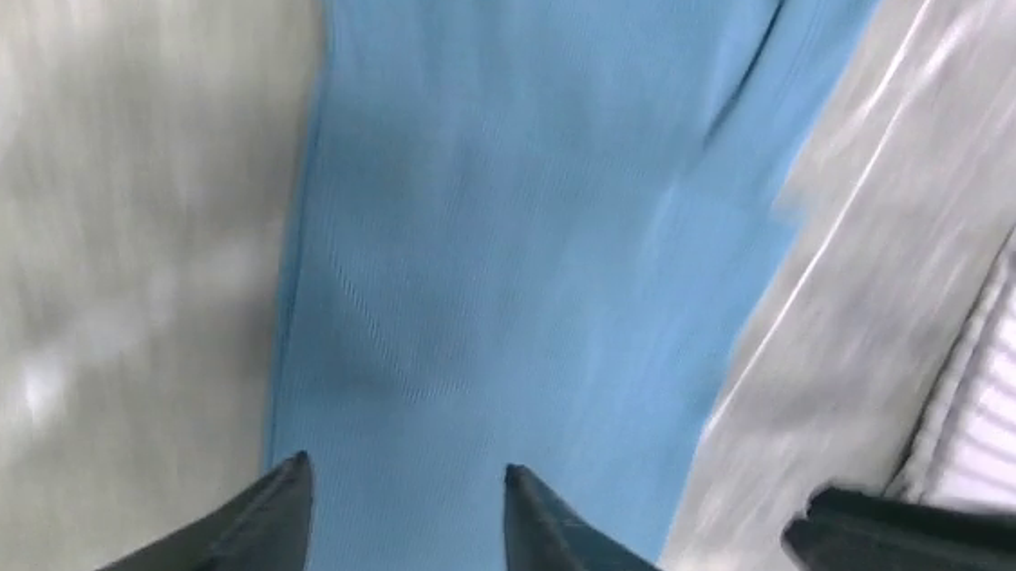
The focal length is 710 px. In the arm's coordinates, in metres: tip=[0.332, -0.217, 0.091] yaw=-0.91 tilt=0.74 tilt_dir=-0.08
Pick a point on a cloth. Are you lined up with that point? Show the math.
Cloth: pixel (539, 239)
Spot straight below the gripper: (280, 370)
Gap right in the image ≈ 0.093 m
Gap up in the image ≈ 0.033 m
Image right, in the arm's axes = (cos(yaw), sin(yaw)) = (cos(-0.91), sin(-0.91)) = (0.614, -0.790)
Image up, in the arm's axes = (-sin(yaw), cos(yaw)) = (0.790, 0.614)
Move = gap right · image right + gap up · image up = 0.093 · (0.614, -0.790) + 0.033 · (0.790, 0.614) = (0.083, -0.053) m
Target = tip + move = (0.332, -0.217) + (0.083, -0.053) = (0.415, -0.270) m
Distance to move = √(0.083² + (-0.053)²) = 0.098 m
Lined up (within 0.02 m)? 0.098 ≥ 0.02, so no
